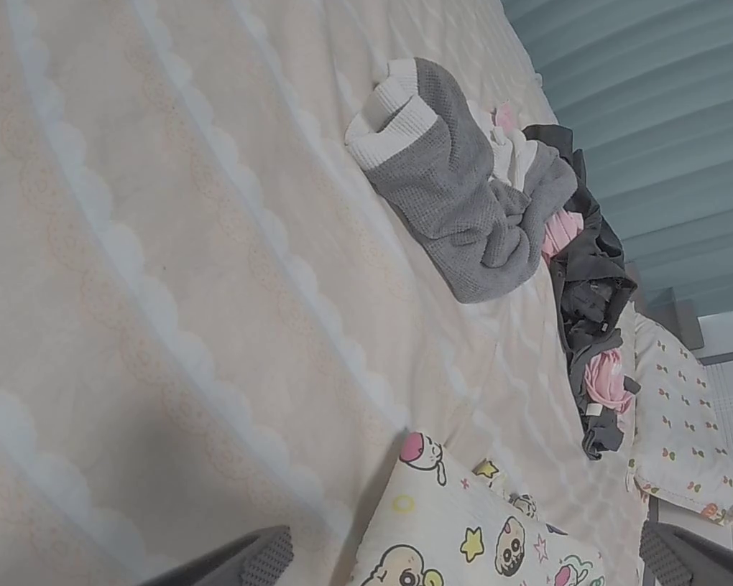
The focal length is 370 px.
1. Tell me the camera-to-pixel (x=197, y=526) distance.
14.0 cm
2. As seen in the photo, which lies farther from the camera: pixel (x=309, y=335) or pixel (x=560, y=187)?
Pixel (x=560, y=187)
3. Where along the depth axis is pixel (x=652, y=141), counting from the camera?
105.6 cm
